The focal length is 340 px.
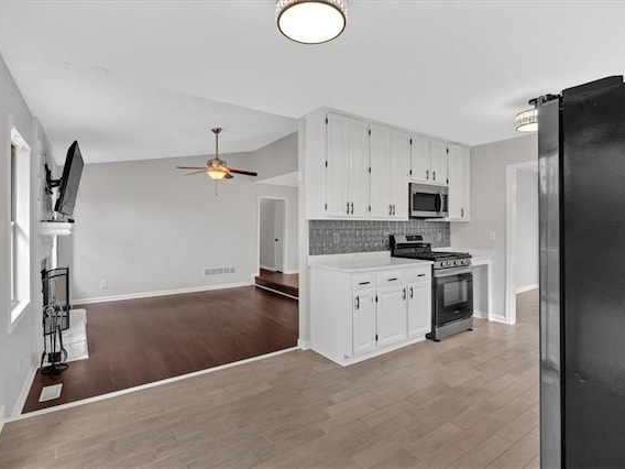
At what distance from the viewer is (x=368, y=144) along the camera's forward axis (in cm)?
387

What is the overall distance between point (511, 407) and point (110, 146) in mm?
5769

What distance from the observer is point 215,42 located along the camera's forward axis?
2.14 metres

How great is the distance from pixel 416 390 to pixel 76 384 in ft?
9.29

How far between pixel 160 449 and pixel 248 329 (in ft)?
7.84

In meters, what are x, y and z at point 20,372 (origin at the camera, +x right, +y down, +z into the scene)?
(-2.27, 1.07, 2.63)

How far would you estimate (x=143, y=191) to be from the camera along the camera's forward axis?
6.51 metres

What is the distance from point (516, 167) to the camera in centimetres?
462

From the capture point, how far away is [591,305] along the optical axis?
0.79 metres

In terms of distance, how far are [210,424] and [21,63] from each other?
9.24 feet

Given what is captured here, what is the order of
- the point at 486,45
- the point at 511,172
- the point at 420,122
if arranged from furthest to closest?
1. the point at 511,172
2. the point at 420,122
3. the point at 486,45

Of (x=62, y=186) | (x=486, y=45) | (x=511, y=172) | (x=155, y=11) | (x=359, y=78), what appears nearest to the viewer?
(x=155, y=11)

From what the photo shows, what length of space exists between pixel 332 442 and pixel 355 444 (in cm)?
14

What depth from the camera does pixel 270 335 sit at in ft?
13.7

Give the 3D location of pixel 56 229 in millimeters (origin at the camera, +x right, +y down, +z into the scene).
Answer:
(-2601, -49, 3446)

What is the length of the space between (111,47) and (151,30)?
406 mm

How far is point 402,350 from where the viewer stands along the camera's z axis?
360cm

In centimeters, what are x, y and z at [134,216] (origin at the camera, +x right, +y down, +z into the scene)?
(-337, -34, 645)

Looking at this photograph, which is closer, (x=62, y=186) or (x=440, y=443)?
(x=440, y=443)

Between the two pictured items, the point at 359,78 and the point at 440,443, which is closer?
the point at 440,443

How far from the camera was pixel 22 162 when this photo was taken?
2972mm

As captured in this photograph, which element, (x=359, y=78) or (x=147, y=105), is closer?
(x=359, y=78)

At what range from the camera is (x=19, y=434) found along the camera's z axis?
2.14 m
